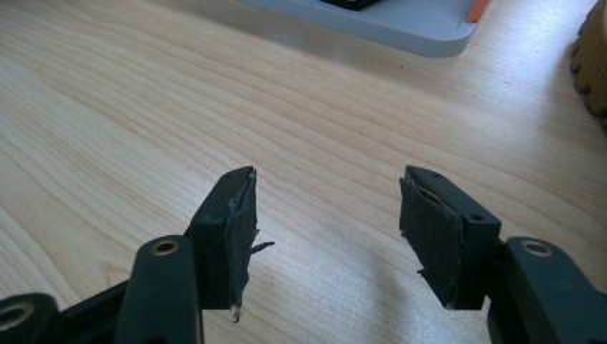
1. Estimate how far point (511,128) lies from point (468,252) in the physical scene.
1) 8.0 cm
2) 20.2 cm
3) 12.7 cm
3)
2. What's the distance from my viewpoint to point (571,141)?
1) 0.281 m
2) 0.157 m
2)
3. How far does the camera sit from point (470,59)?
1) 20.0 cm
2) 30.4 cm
1)
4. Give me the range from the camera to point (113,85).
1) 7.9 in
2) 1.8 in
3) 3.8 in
1)
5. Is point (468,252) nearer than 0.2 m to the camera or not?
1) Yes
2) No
1)
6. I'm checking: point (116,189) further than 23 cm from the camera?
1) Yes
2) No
2)
